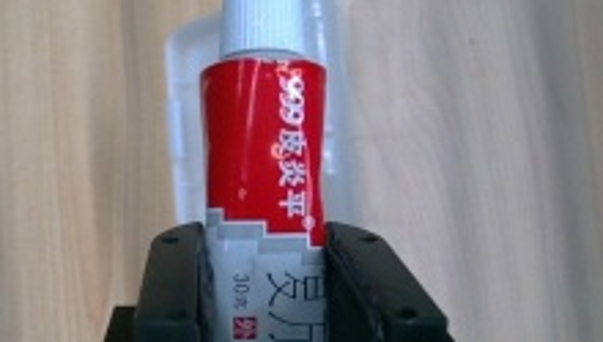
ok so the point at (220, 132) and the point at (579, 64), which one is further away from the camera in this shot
My answer is the point at (579, 64).
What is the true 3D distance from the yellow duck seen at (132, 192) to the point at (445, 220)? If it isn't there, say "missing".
missing
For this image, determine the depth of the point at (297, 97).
It's about 9 cm away.
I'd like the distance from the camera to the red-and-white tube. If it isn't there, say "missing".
9 cm.
